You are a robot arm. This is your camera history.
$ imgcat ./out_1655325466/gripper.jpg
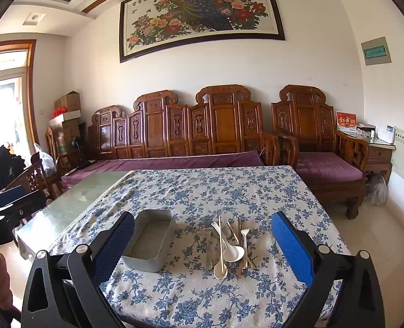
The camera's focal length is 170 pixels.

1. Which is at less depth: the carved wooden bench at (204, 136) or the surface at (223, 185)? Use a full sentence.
The carved wooden bench at (204, 136) and the surface at (223, 185) differ in depth, and the closer of them is the surface at (223, 185).
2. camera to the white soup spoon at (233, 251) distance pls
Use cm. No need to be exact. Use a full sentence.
In camera coordinates, the white soup spoon at (233, 251) has a depth of 38 cm.
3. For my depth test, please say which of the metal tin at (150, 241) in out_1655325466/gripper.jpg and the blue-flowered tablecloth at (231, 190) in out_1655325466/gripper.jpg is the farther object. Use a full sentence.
In terms of distance to the camera, between the metal tin at (150, 241) in out_1655325466/gripper.jpg and the blue-flowered tablecloth at (231, 190) in out_1655325466/gripper.jpg the larger belongs to the blue-flowered tablecloth.
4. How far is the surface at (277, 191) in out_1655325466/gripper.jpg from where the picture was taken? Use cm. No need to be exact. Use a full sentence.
The image puts the surface at (277, 191) in out_1655325466/gripper.jpg at a depth of 64 cm.
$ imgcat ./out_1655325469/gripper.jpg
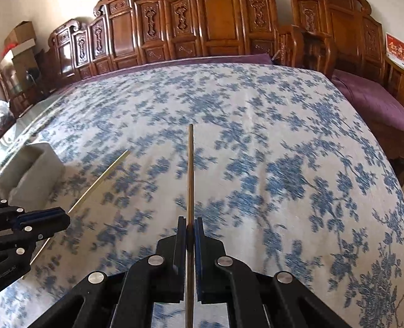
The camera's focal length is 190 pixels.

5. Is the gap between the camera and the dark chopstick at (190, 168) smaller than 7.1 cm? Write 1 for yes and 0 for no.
0
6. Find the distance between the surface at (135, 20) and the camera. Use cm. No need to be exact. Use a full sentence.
The camera sees the surface at (135, 20) at a depth of 101 cm.
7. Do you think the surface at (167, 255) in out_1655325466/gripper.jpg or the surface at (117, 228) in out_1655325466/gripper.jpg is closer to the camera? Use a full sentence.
Of the surface at (167, 255) in out_1655325466/gripper.jpg and the surface at (117, 228) in out_1655325466/gripper.jpg, nearest the camera position is the surface at (117, 228) in out_1655325466/gripper.jpg.
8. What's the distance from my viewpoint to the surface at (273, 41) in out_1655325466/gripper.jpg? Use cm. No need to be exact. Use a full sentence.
The surface at (273, 41) in out_1655325466/gripper.jpg is at a depth of 122 cm.
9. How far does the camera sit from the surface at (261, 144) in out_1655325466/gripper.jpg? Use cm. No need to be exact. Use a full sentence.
In camera coordinates, the surface at (261, 144) in out_1655325466/gripper.jpg has a depth of 146 cm.
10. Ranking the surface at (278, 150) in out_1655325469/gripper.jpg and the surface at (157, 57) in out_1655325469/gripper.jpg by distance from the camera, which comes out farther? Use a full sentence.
For the surface at (278, 150) in out_1655325469/gripper.jpg versus the surface at (157, 57) in out_1655325469/gripper.jpg, the deeper object is the surface at (157, 57) in out_1655325469/gripper.jpg.
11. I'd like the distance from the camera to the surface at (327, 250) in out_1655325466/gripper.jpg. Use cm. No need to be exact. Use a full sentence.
The depth of the surface at (327, 250) in out_1655325466/gripper.jpg is 6 cm.
